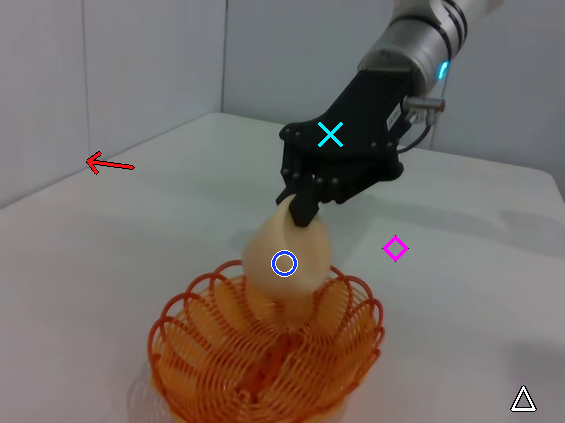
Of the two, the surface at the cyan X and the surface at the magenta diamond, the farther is the surface at the magenta diamond.
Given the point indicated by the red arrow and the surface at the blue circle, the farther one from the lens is the point indicated by the red arrow.
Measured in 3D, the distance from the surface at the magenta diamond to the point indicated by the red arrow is 15 inches.
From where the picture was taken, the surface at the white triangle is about 15 inches away.
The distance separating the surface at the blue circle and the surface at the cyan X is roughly 4 inches.
